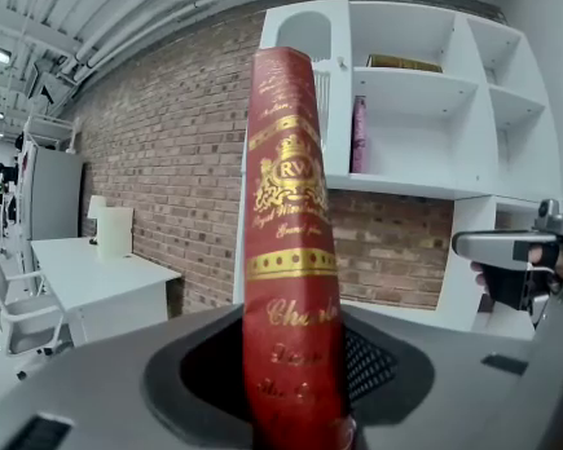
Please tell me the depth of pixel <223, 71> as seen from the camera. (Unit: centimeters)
around 89.3 centimeters
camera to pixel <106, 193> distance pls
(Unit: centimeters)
around 131.0 centimeters
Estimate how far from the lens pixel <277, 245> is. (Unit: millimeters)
around 77 millimeters
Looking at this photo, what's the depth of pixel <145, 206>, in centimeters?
around 112.8 centimeters
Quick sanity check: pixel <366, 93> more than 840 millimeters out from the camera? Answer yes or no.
no
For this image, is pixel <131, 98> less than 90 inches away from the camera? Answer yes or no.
yes
